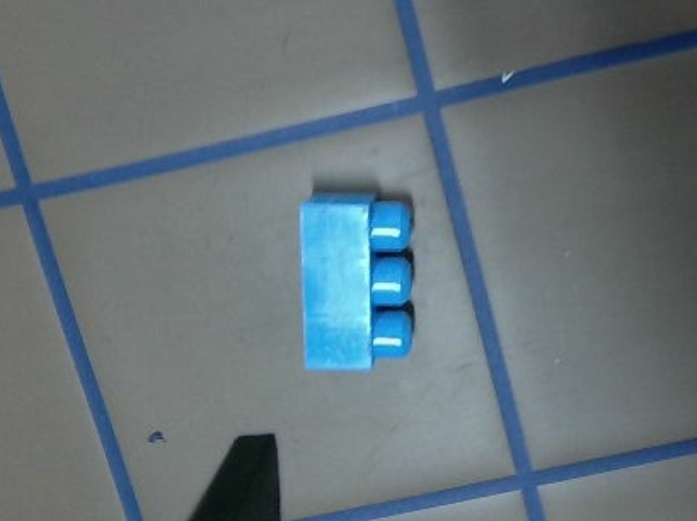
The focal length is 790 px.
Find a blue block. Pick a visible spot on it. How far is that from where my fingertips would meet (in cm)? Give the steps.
Where the fingertips would meet: pixel (524, 448), depth ≈ 16.0 cm
Blue block: pixel (353, 234), depth ≈ 42.3 cm
Forward = object depth - fingertip depth = 42.3 - 16.0 = 26.3 cm
Right of the fingertips ≈ -7.1 cm
Down from the fingertips ≈ -2.0 cm
Total distance = √(forward² + right² + down²) = √(26.3² + (-7.1)² + (-2.0)²) = 27.3 cm
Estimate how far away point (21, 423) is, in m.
0.480
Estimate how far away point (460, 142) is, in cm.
44.6
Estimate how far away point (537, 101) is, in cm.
44.1
